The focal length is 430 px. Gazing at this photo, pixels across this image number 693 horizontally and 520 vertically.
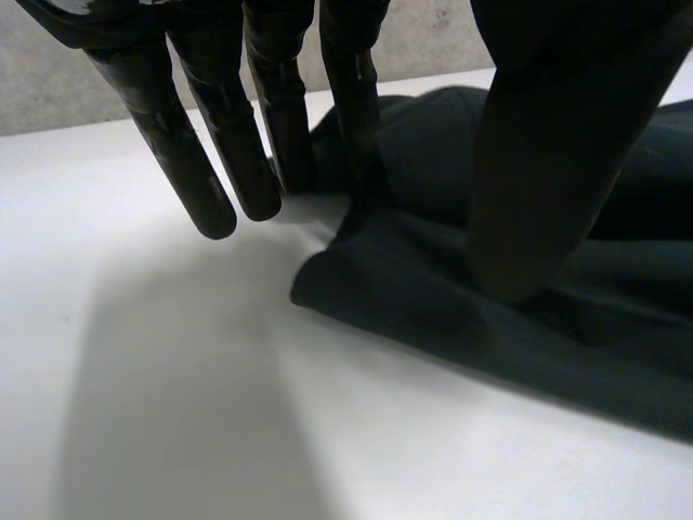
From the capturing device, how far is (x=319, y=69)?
538 mm

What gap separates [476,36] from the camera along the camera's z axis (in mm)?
615

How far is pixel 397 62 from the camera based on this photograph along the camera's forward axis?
0.58 m

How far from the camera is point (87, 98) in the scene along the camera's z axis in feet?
1.47

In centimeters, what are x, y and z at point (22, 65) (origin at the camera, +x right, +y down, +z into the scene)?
(-31.9, -19.4, 41.3)

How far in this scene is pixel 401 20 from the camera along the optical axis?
21.83 inches

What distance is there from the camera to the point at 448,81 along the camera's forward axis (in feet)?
1.89

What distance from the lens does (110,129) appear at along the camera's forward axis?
43.3 cm

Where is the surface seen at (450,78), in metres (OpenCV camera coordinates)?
(0.144, -0.258, 0.589)

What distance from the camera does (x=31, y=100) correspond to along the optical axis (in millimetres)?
429

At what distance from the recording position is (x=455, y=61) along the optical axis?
0.62m
